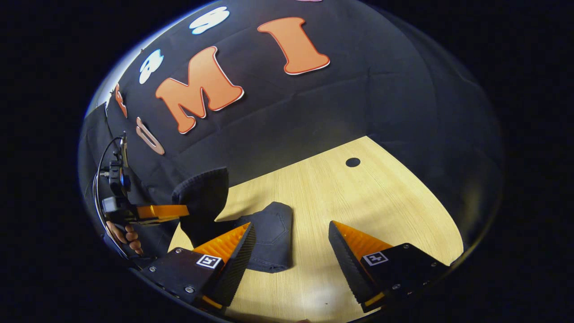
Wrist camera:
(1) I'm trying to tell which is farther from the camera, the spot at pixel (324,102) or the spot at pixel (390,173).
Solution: the spot at pixel (324,102)
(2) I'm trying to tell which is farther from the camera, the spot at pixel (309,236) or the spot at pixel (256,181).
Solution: the spot at pixel (256,181)
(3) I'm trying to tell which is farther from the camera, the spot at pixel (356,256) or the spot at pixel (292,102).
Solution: the spot at pixel (292,102)
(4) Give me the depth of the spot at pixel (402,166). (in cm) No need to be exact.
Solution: ~35 centimetres
